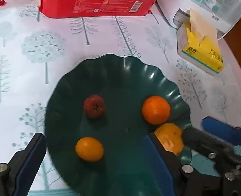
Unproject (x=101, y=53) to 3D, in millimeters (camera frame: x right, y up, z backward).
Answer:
(-34, 83, -291)

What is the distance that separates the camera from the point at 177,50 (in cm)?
37.7

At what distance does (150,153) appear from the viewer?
0.333 feet

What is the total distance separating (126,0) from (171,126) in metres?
0.27

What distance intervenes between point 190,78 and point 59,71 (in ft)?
0.93

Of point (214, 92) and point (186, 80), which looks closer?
point (186, 80)

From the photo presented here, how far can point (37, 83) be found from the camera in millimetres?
225

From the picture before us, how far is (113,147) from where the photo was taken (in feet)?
0.73

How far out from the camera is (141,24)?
1.229 ft

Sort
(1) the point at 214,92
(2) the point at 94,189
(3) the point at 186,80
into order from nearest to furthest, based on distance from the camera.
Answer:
(2) the point at 94,189, (3) the point at 186,80, (1) the point at 214,92

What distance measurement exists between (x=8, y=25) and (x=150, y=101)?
31.5cm

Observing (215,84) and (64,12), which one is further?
(215,84)

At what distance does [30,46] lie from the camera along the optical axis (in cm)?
24.7

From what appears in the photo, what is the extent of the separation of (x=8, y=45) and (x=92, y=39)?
165 mm

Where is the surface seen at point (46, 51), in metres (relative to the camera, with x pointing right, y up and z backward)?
(-0.128, 0.083, -0.254)

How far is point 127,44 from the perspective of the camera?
1.065ft

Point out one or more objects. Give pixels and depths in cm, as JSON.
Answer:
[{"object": "dark red wrinkled fruit", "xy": [94, 106], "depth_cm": 21.1}, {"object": "yellow tissue pack", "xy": [201, 48], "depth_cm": 33.6}, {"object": "dark green scalloped plate", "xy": [162, 79], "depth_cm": 28.4}, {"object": "small orange kumquat", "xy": [89, 148], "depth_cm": 18.5}, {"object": "round orange tangerine", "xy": [155, 109], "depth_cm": 23.5}]

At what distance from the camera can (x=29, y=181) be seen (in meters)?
0.07
